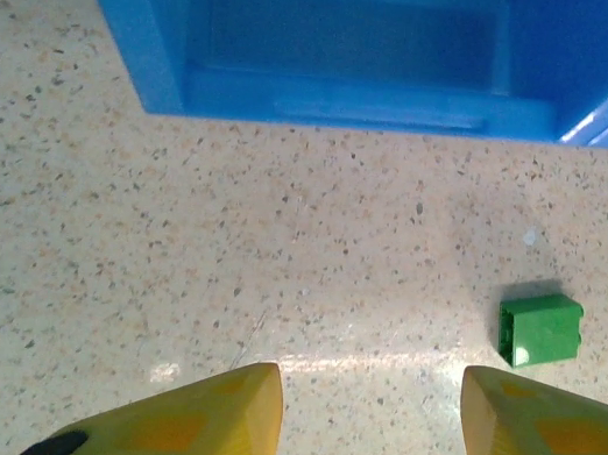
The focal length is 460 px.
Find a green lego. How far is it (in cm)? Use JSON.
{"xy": [539, 327], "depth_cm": 23.3}
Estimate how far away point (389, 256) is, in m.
0.224
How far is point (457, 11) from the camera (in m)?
0.200
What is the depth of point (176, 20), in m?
0.127
